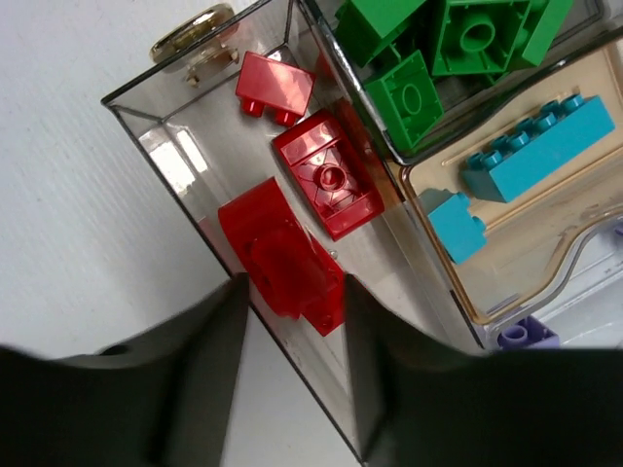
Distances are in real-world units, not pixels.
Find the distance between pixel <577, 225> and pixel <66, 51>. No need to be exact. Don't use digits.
two hundred sixty-five millimetres
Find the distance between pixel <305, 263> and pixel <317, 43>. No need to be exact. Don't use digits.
eighty-nine millimetres
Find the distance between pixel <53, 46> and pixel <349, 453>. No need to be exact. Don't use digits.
two hundred eighty-seven millimetres
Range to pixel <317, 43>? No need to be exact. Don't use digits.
one hundred thirty-eight millimetres
